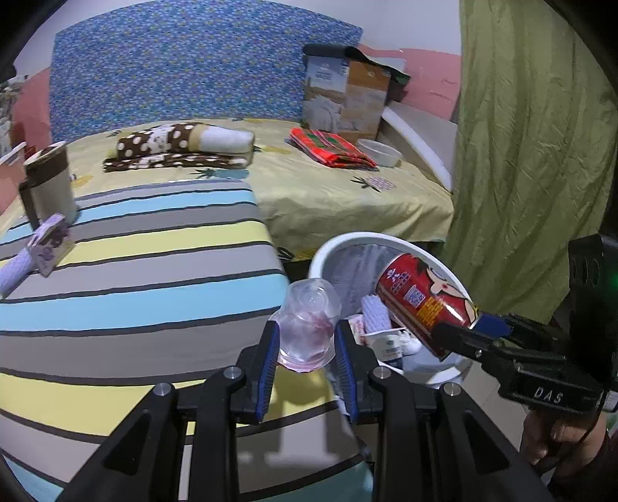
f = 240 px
Tell which is farther away: pixel x=224, y=434 or pixel x=366, y=450. Answer: pixel x=366, y=450
Please tell me the depth of pixel x=192, y=168 as seen from the camera. Round it. Say it as you would aloud. Answer: sixty centimetres
What's the as-the-crow-flies distance from pixel x=192, y=168 to pixel x=160, y=269? Round it. Say it as you would aloud. Answer: fifty centimetres
What's the depth of pixel x=160, y=269 in this frame? Round it. Say it as you would aloud. Answer: twenty-three centimetres
Given 23 centimetres, is pixel x=404, y=251 nearer the camera than that? Answer: no
